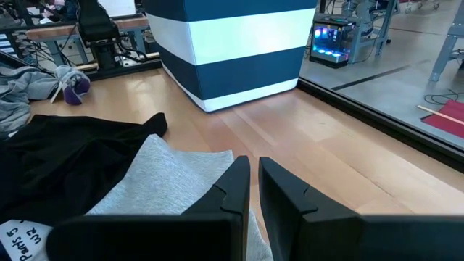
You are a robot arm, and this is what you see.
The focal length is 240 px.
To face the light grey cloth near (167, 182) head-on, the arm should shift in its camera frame down.
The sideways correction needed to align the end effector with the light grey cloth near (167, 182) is 0.077 meters left.
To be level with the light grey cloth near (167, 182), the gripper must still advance 0.113 meters.
